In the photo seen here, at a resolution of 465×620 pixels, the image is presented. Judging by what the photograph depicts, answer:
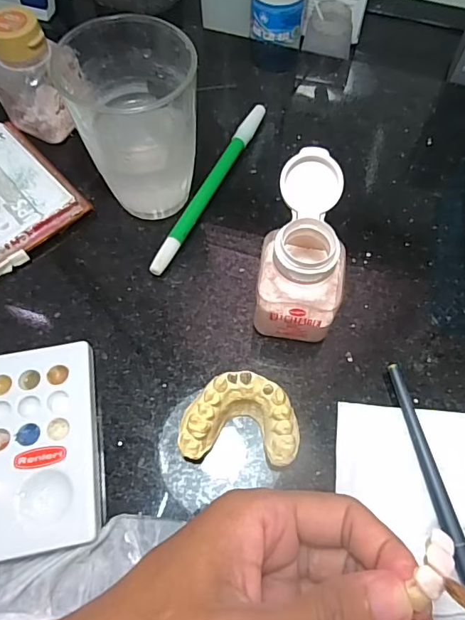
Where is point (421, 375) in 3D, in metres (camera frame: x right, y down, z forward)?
(0.101, 0.035, 0.248)

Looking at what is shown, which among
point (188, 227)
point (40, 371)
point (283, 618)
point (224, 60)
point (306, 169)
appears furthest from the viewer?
point (224, 60)

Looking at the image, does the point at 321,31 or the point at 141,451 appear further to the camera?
the point at 321,31

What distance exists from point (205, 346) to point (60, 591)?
4.95 inches

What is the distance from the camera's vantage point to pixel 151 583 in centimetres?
15.6

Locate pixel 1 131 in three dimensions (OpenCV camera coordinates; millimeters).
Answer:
(-148, -114, 304)

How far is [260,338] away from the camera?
258 mm

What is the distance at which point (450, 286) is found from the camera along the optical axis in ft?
0.89

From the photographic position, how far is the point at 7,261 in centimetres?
27.2

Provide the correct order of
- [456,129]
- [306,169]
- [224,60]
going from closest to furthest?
[306,169]
[456,129]
[224,60]

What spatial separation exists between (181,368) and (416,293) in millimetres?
141

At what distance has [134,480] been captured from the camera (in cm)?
22.8

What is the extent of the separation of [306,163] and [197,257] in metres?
0.09

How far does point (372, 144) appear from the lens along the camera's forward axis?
1.045 ft

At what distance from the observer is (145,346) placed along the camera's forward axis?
0.26 m

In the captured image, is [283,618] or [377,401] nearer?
[283,618]

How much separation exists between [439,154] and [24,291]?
0.921ft

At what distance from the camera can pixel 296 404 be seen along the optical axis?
24.3 cm

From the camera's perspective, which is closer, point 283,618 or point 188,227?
point 283,618

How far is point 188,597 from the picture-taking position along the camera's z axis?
0.15 meters

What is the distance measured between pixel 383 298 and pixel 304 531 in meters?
0.14

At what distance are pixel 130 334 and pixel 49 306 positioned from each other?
50mm

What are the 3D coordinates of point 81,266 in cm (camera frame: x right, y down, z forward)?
(-8.8, -2.5, 27.7)
